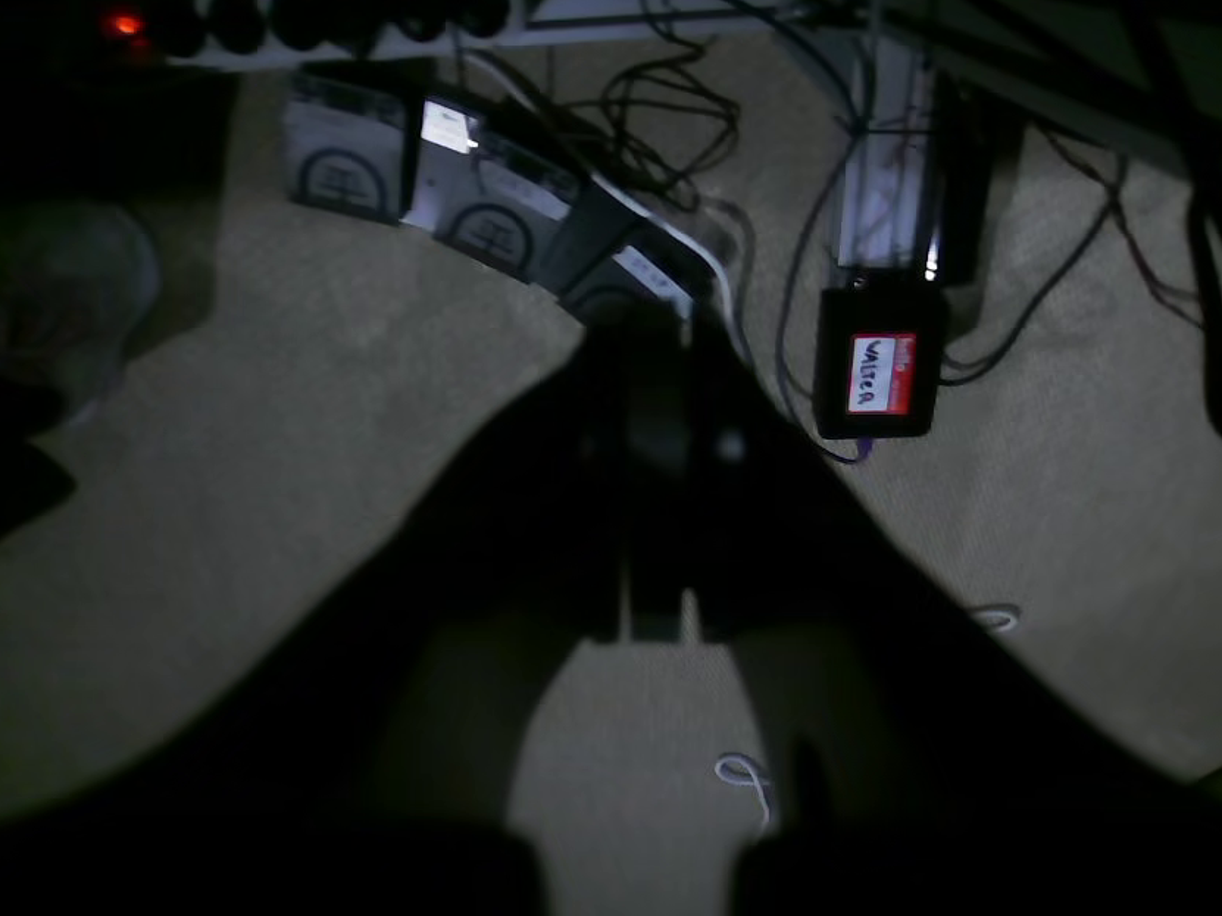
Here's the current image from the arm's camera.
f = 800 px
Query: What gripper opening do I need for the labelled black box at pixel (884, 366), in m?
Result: I'd put it at 0.095 metres.
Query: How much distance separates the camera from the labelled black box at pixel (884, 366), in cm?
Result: About 62.4 centimetres from the camera.
